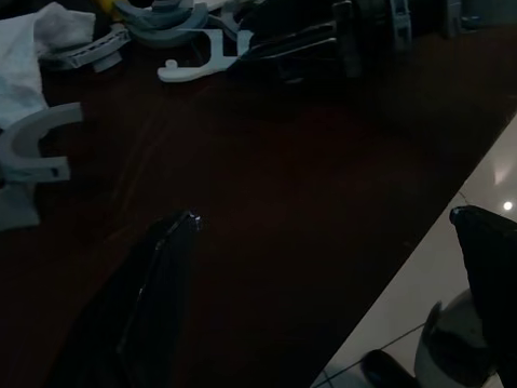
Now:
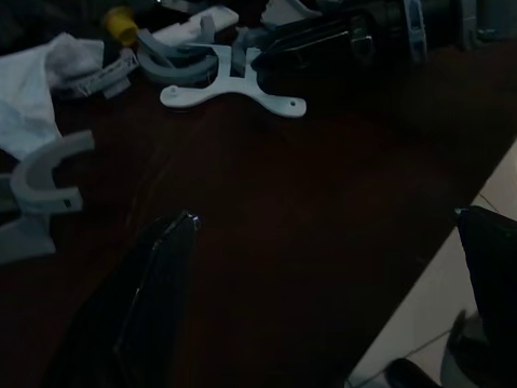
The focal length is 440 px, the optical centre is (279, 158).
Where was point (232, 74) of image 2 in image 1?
[225, 53]
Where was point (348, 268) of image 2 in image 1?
[336, 249]
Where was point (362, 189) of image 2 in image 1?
[351, 173]
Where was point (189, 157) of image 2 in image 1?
[179, 134]
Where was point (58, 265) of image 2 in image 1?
[43, 236]
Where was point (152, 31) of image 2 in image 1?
[145, 6]
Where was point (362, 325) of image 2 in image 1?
[348, 305]
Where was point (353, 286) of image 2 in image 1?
[340, 267]
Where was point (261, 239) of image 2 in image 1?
[250, 217]
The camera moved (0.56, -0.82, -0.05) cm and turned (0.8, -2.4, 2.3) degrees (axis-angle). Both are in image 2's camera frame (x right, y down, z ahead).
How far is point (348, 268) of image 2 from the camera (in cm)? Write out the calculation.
Same point in image 1: (336, 249)
Lens distortion: small
Without the rotation = (336, 249) rotated by (-0.8, 2.4, -2.3) degrees = (359, 253)
Disparity in y = 253 − 268 = -15 px
Pixels from centre = 253 − 158 = 95 px
Depth = (focal length × move down − pixels from centre × move ahead) / disparity = (440 × (-0.82) − 95 × (-0.05)) / (-15) = (-360.8 − (-4.75)) / (-15) = -356.05 / (-15) = 23.7 cm
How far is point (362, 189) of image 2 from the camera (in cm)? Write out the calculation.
Same point in image 1: (351, 173)
Lens distortion: small
Without the rotation = (351, 173) rotated by (-0.8, 2.4, -2.3) degrees = (371, 176)
Disparity in y = 176 − 189 = -13 px
Pixels from centre = 176 − 158 = 18 px
Depth = (focal length × move down − pixels from centre × move ahead) / disparity = (440 × (-0.82) − 18 × (-0.05)) / (-13) = (-360.8 − (-0.9)) / (-13) = -359.9 / (-13) = 27.7 cm
